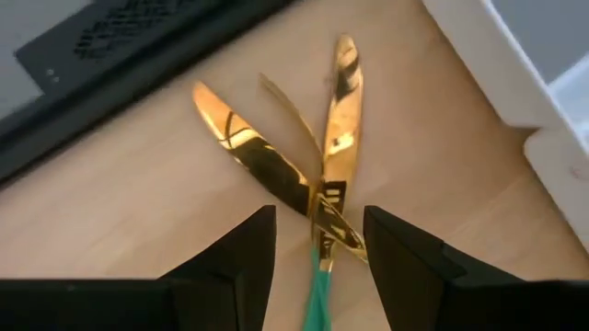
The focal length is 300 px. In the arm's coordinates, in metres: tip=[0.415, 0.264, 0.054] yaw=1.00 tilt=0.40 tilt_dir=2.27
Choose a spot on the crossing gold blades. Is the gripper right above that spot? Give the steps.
Crossing gold blades: pixel (324, 184)
Where the gripper would land: (304, 206)
Error right in the image: about 0.011 m
Error up in the image: about 0.012 m
Image right, in the arm's axes = (cos(yaw), sin(yaw)) = (cos(1.00), sin(1.00)) = (0.540, 0.841)
Image up, in the arm's axes = (-sin(yaw), cos(yaw)) = (-0.841, 0.540)
Move = error right * image right + error up * image up = 0.011 * (0.540, 0.841) + 0.012 * (-0.841, 0.540) = (-0.004, 0.016) m
Target = tip + move = (0.415, 0.264) + (-0.004, 0.016) = (0.411, 0.280) m
Length of the move = sqrt((-0.004)^2 + 0.016^2) = 0.016 m
Lined up (within 0.02 m)? 0.016 < 0.02, so yes
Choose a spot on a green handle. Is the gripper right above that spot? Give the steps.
Green handle: pixel (317, 287)
Where the gripper would land: (304, 206)
Error right in the image: about 0.008 m
Error up in the image: about -0.045 m
Image right, in the arm's axes = (cos(yaw), sin(yaw)) = (cos(1.00), sin(1.00)) = (0.540, 0.841)
Image up, in the arm's axes = (-sin(yaw), cos(yaw)) = (-0.841, 0.540)
Move = error right * image right + error up * image up = 0.008 * (0.540, 0.841) + (-0.045) * (-0.841, 0.540) = (0.042, -0.018) m
Target = tip + move = (0.415, 0.264) + (0.042, -0.018) = (0.457, 0.246) m
Length of the move = sqrt(0.042^2 + (-0.018)^2) = 0.046 m
Lined up (within 0.02 m)? 0.046 >= 0.02, so no
